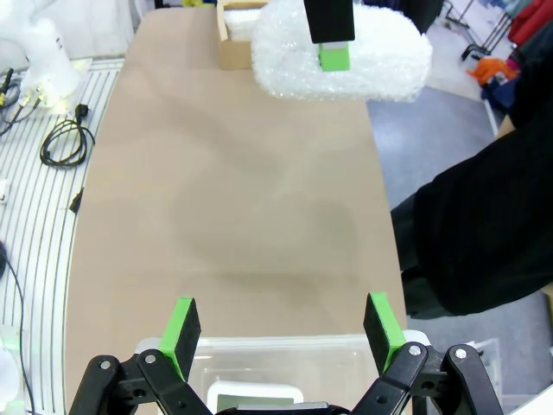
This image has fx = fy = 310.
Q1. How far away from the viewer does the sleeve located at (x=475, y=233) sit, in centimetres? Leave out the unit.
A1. 53.9

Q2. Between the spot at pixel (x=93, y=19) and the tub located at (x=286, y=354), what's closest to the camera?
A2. tub located at (x=286, y=354)

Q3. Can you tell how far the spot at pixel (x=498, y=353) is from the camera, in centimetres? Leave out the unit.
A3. 137.2

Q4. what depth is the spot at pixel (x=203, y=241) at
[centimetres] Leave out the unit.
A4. 52.3

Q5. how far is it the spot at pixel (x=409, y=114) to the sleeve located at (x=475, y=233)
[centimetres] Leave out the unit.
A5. 175.6

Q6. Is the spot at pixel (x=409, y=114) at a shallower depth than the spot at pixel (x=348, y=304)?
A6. no

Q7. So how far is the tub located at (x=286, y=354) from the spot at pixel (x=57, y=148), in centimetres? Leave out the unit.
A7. 75.2

